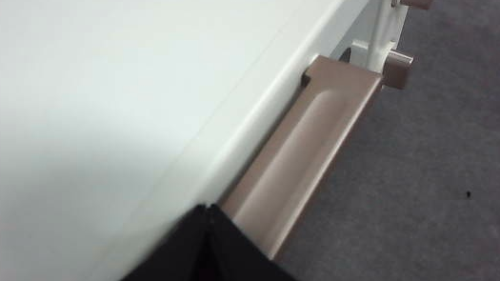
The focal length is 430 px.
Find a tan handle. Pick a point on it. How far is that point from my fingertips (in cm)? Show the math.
Where the fingertips would meet: at (209, 236), depth ≈ 12.3 cm
Tan handle: at (270, 197), depth ≈ 14.3 cm
Forward = object depth − fingertip depth = 14.3 − 12.3 = 2.0 cm
Right of the fingertips ≈ 2.0 cm
Down from the fingertips ≈ -0.8 cm
Distance = √(forward² + right² + down²) = √(2.0² + 2.0² + (-0.8)²) = 2.9 cm
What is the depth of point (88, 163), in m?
0.146
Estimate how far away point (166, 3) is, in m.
0.183
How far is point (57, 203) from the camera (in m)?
0.139
